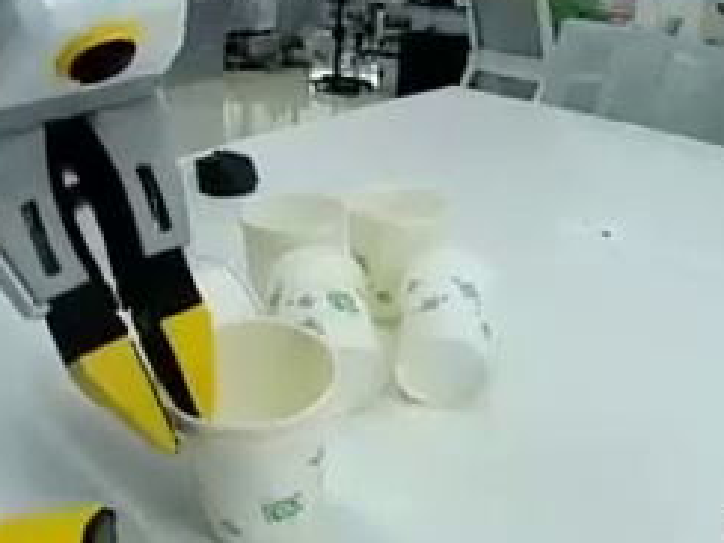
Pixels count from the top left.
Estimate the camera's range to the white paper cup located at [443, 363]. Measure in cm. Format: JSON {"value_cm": 34.8}
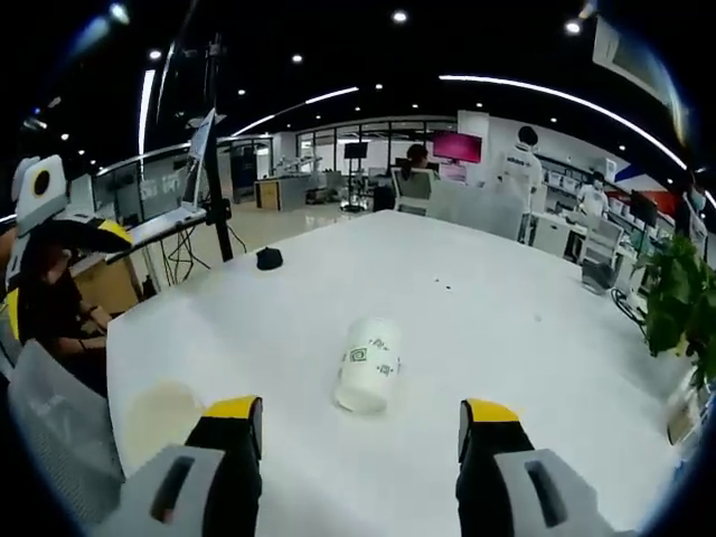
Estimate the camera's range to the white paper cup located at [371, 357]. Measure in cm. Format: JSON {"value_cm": 21.6}
